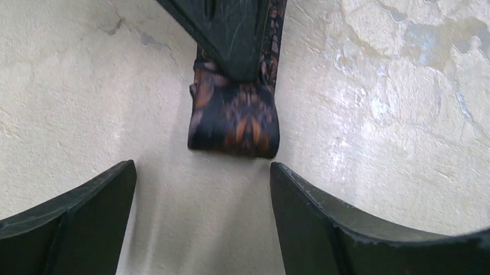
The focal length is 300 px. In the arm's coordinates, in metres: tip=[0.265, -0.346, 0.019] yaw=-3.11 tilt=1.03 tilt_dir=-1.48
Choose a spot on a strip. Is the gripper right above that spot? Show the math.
Strip: pixel (233, 129)
Spot straight below the gripper: (203, 169)
Gap right in the image ≈ 0.017 m
Gap up in the image ≈ 0.016 m
Image right, in the arm's axes = (cos(yaw), sin(yaw)) = (cos(-3.11), sin(-3.11)) = (-1.000, -0.032)
Image up, in the arm's axes = (-sin(yaw), cos(yaw)) = (0.032, -1.000)
Move = gap right · image right + gap up · image up = 0.017 · (-1.000, -0.032) + 0.016 · (0.032, -1.000) = (-0.016, -0.017) m
New position = tip + move = (0.265, -0.346) + (-0.016, -0.017) = (0.249, -0.363) m
Distance to move = √((-0.016)² + (-0.017)²) = 0.023 m
Lined up (within 0.02 m)? 0.023 ≥ 0.02, so no
